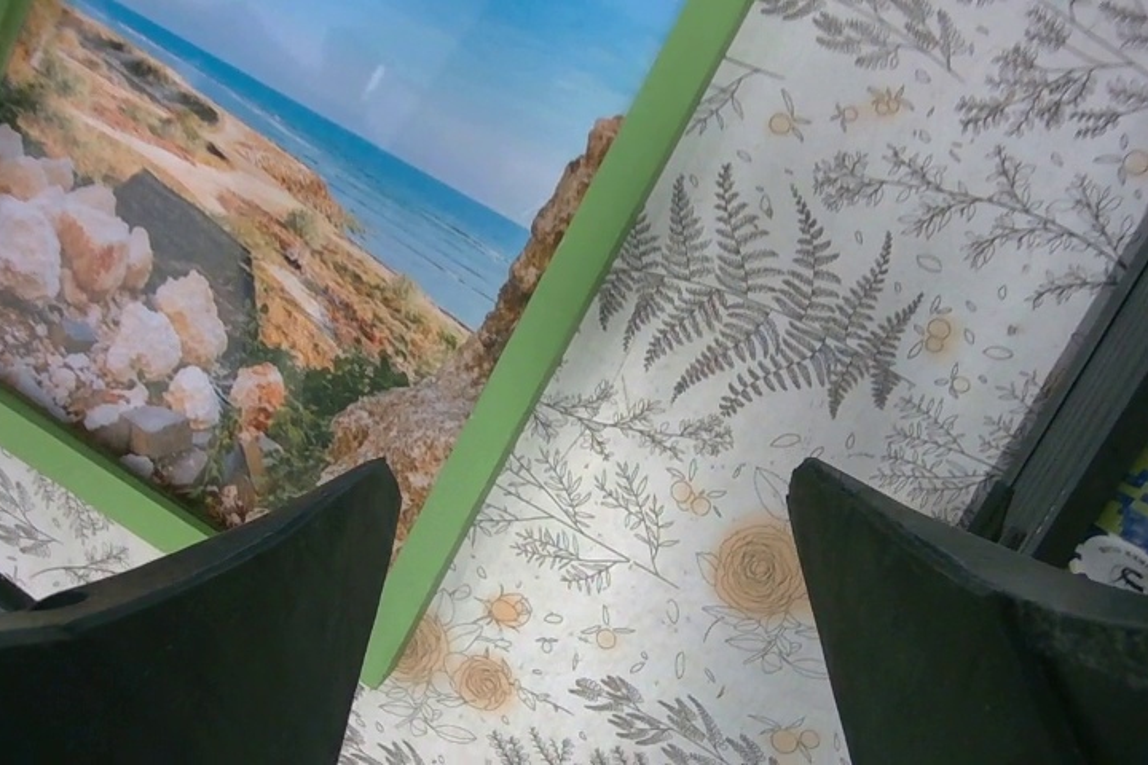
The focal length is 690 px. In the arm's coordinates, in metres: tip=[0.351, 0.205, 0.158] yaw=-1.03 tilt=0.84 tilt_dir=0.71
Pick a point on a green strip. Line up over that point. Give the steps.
Green strip: at (501, 418)
Spot straight below the gripper: (663, 414)
Offset right in the image ~ -0.067 m
Offset up in the image ~ 0.001 m
Image right, in the arm's axes = (cos(yaw), sin(yaw)) = (cos(-1.03), sin(-1.03)) = (0.515, -0.857)
Image up, in the arm's axes = (-sin(yaw), cos(yaw)) = (0.857, 0.515)
Move = offset right * image right + offset up * image up = -0.067 * (0.515, -0.857) + 0.001 * (0.857, 0.515) = (-0.034, 0.058) m
Goal = tip + move = (0.351, 0.205) + (-0.034, 0.058) = (0.317, 0.263) m
Length of the move = sqrt((-0.034)**2 + 0.058**2) = 0.067 m
Lined up before moving (within 0.02 m)? 0.067 >= 0.02, so no
